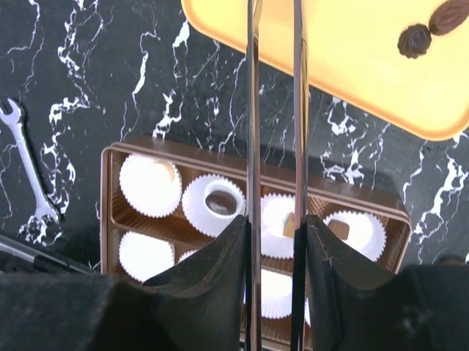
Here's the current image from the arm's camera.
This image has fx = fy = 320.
[request] Taking max over x of the image's centre point and the yellow plastic tray at (426, 93), which would be picked, the centre or the object?
[reply] the object
[request] For someone behind the camera facing the same way, is the yellow plastic tray at (426, 93) on their left-hand side?
[reply] no
